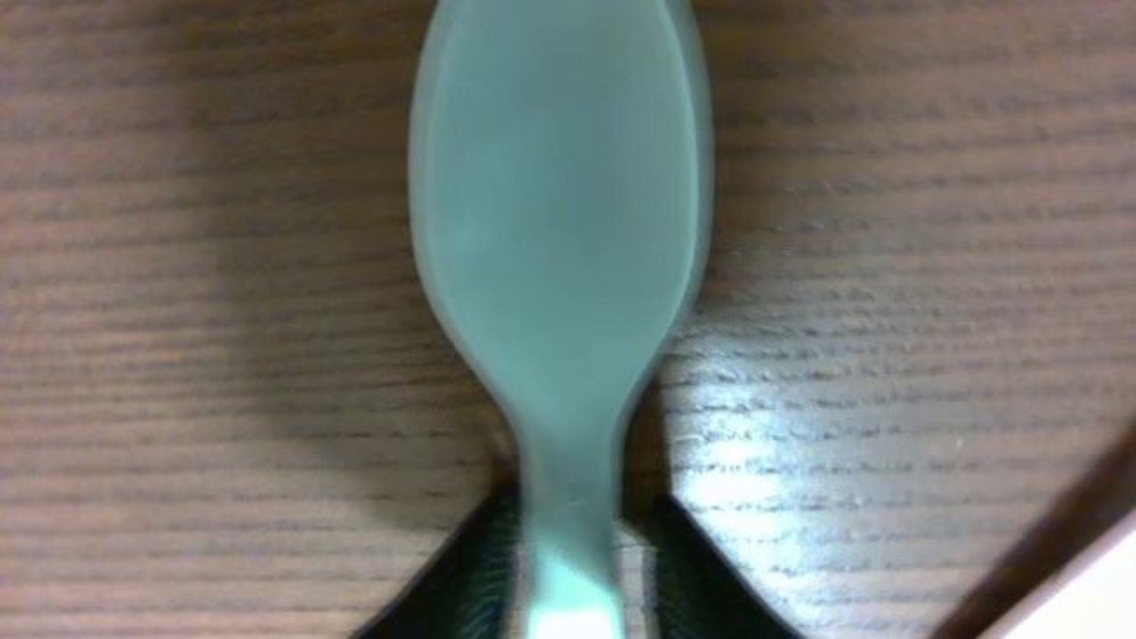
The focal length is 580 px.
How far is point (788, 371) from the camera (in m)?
0.085
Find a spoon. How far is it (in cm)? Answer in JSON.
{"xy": [561, 139], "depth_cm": 6.8}
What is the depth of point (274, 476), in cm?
9.3
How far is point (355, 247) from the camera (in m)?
0.077
